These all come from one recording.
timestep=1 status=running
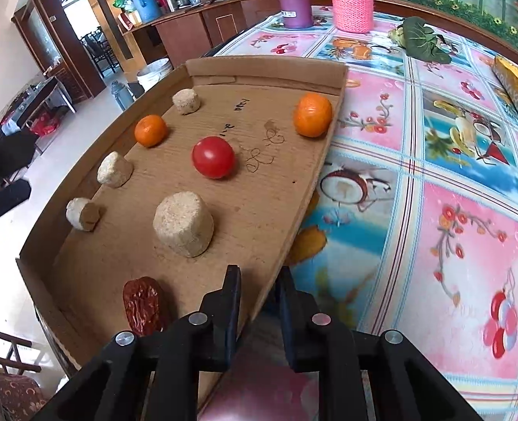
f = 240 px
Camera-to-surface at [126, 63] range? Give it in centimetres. 165.2
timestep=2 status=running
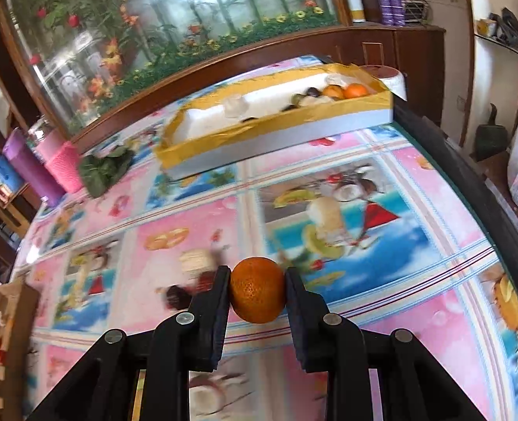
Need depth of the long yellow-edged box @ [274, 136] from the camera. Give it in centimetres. 25.3
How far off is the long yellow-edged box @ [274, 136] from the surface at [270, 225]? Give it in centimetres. 10.6
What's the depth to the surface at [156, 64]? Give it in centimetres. 103.2
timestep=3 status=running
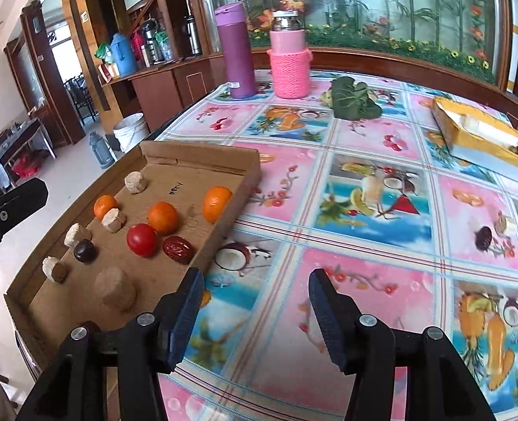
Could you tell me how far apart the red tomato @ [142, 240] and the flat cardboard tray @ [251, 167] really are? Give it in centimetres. 12.7
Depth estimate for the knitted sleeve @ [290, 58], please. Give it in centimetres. 38.1
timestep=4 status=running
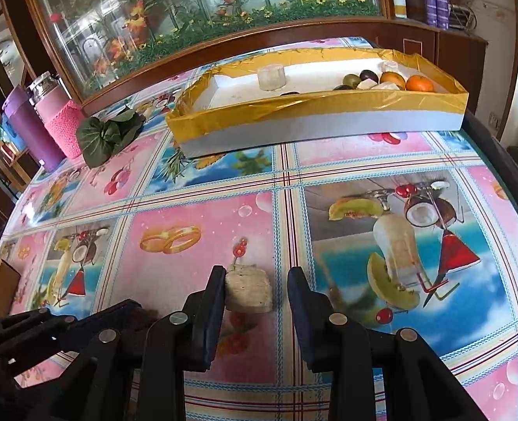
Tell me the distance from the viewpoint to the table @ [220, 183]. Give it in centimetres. 19.3
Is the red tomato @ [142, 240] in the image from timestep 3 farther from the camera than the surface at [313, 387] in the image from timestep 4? Yep.
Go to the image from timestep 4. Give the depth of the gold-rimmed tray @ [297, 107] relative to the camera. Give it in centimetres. 17.2
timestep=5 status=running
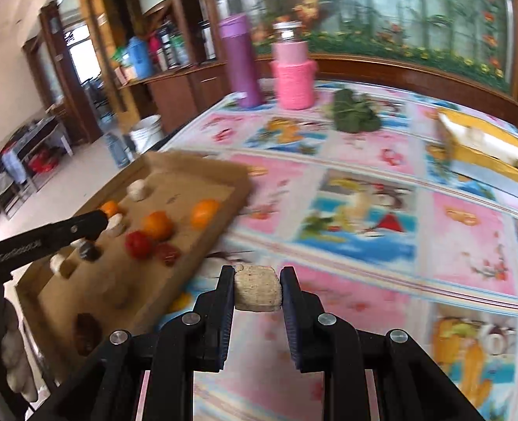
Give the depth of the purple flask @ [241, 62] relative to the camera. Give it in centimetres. 43.7
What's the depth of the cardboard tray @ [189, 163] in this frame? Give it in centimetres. 31.9
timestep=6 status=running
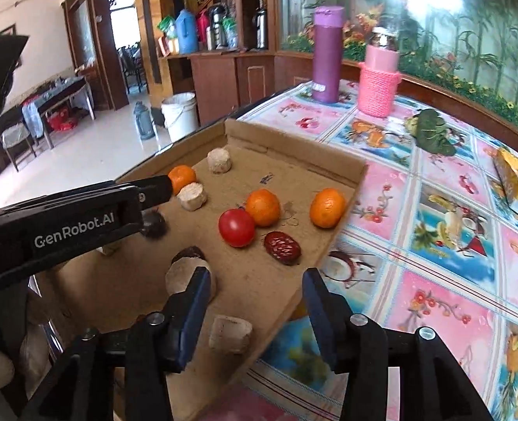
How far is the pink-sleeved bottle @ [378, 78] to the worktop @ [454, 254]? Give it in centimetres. 34.3
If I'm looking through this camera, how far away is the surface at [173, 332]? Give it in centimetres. 7.1
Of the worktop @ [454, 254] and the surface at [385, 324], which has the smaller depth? surface at [385, 324]
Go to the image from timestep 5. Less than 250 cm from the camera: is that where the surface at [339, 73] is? Yep.
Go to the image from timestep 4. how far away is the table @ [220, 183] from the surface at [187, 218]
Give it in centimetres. 4.0
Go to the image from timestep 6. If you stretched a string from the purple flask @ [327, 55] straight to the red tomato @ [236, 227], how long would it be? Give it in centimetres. 41.9
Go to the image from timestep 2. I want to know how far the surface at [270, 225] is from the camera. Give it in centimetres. 20.2
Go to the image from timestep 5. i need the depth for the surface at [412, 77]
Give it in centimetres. 87.8
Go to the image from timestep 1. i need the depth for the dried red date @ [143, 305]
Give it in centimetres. 10.9
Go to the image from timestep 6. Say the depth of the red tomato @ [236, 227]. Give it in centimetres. 18.6
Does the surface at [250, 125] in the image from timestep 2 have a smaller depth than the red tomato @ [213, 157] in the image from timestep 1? Nope.
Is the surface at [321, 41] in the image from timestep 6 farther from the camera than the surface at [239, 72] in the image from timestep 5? Nope.
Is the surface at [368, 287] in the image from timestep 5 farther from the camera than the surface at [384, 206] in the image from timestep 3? Nope.
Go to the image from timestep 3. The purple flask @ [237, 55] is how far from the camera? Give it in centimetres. 42.0
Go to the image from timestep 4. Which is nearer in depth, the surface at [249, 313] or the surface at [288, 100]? surface at [249, 313]
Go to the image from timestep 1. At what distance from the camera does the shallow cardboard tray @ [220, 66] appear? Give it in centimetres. 24.2
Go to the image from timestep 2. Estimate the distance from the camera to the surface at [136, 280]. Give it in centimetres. 20.4
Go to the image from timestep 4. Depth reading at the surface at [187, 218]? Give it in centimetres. 17.6
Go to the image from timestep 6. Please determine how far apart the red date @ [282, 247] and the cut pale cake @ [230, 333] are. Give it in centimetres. 7.7
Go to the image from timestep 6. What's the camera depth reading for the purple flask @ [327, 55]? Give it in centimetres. 39.5
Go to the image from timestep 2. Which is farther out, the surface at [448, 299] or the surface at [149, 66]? surface at [149, 66]
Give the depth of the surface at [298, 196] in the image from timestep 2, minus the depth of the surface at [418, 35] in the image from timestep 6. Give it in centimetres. -57.1
